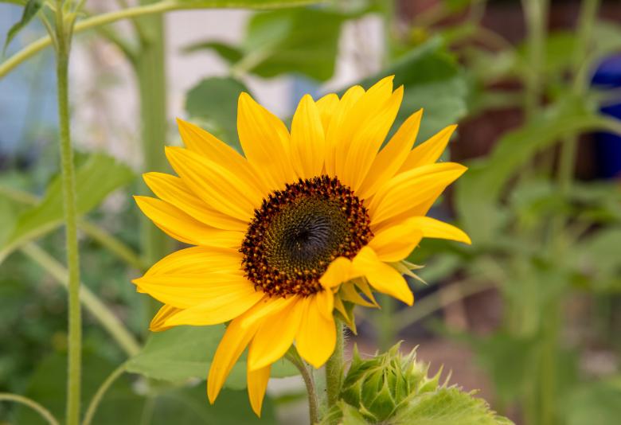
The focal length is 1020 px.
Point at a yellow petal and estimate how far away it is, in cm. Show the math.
Position in the image: (196, 289)
Edge pixels: (132, 281), (253, 289)
Span in pixels = √((253 − 132)² + (289 − 281)²) = 121 px
True span ≈ 4.6 cm
Depth = focal length × true span / span in pixels = 1020 × 4.6 / 121 = 38.8 cm
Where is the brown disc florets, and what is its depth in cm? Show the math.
Position in the image: (303, 235)
Edge pixels: (248, 278), (354, 195)
Span in pixels = √((354 − 248)² + (278 − 195)²) = 135 px
True span ≈ 5.6 cm
Depth = focal length × true span / span in pixels = 1020 × 5.6 / 135 = 42.3 cm
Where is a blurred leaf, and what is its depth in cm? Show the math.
Position in the image: (191, 356)
Edge pixels: (132, 358), (296, 369)
Span in pixels = √((296 − 132)² + (369 − 358)²) = 164 px
True span ≈ 7.5 cm
Depth = focal length × true span / span in pixels = 1020 × 7.5 / 164 = 46.6 cm
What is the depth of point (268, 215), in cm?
42.9
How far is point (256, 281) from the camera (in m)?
0.40
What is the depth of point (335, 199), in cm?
42.3
